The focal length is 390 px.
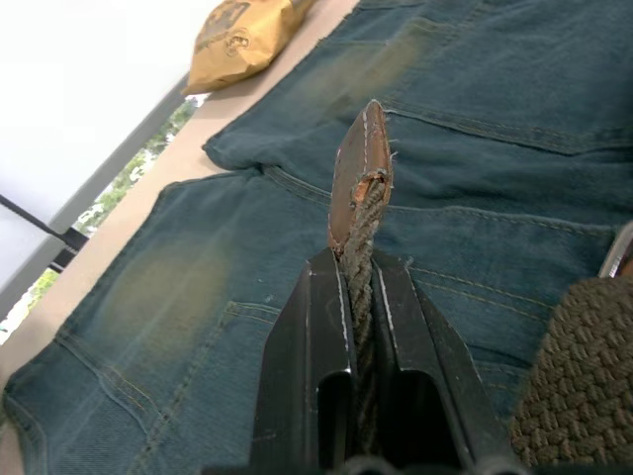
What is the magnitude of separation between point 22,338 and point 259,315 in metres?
0.338

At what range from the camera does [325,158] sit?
0.929 ft

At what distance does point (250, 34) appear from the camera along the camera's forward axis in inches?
18.94

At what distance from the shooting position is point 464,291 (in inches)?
6.50

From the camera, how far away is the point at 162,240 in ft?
1.186

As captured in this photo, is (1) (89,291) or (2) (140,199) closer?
(1) (89,291)

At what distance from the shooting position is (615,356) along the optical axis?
9.5 centimetres

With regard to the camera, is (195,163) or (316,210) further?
(195,163)

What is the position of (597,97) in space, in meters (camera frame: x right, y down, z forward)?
(0.139, -0.068, 0.188)

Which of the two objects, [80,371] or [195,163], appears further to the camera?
[195,163]

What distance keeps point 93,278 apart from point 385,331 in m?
0.421

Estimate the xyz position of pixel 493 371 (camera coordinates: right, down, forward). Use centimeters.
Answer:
(6.4, 4.9, 13.9)

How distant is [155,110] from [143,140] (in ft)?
0.184

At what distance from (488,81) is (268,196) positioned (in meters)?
0.170

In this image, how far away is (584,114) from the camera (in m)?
0.187

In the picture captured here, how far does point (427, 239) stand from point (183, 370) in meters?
0.164

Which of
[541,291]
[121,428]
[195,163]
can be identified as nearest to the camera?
[541,291]

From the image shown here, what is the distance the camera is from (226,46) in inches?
19.12

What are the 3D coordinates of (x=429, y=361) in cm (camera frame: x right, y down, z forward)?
(1.8, 2.0, 6.1)

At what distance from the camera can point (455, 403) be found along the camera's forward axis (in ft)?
0.185

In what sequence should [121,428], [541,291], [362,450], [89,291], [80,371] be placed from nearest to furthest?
[362,450] → [541,291] → [121,428] → [80,371] → [89,291]

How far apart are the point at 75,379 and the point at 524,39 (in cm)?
40.4

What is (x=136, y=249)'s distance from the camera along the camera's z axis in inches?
14.90
